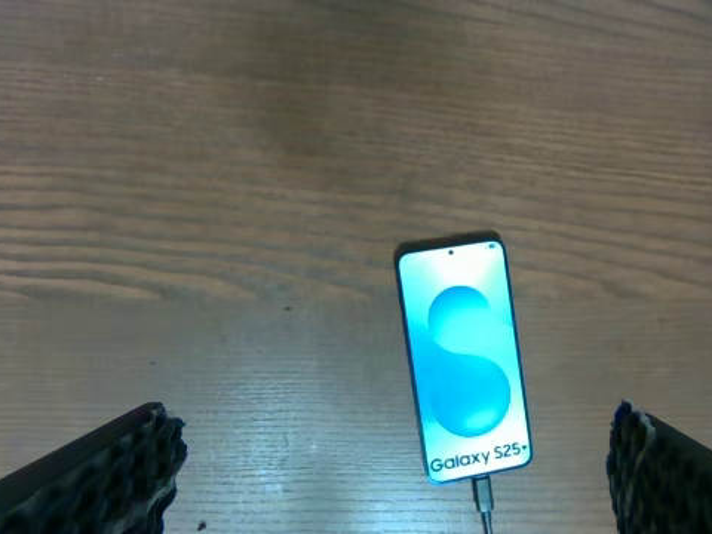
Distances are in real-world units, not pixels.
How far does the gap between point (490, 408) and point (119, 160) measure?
28.5 centimetres

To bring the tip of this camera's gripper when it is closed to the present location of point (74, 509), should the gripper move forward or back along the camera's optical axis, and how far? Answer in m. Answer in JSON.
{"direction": "back", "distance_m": 0.019}

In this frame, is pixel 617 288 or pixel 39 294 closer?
pixel 39 294

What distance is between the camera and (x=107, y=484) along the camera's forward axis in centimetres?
8.4

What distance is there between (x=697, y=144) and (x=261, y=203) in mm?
318

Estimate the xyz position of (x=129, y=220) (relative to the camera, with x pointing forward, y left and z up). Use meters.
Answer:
(0.312, 0.139, 0.029)

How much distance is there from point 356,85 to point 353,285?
132 millimetres

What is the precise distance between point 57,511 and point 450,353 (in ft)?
0.868

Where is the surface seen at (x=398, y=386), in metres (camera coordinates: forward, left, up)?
(0.322, -0.029, -0.080)

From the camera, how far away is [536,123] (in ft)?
1.072

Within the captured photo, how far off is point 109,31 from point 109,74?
0.027 meters

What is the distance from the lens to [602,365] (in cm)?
33.0

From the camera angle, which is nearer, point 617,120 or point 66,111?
point 66,111

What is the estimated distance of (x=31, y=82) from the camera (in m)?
0.308

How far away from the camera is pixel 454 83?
323 millimetres

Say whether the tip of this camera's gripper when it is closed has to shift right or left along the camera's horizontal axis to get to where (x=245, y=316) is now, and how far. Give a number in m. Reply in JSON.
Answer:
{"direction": "left", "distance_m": 0.078}

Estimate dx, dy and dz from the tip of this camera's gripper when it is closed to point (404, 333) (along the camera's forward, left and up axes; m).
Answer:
(0.226, -0.025, -0.010)

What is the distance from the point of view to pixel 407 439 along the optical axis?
0.322 meters

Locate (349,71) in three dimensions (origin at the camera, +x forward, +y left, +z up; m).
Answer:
(0.319, 0.004, 0.129)

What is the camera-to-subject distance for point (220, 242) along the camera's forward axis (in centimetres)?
31.5

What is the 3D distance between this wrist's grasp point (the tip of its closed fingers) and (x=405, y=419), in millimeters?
238

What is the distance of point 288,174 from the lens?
317mm

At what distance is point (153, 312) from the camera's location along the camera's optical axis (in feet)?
1.026

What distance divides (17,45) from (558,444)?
433mm
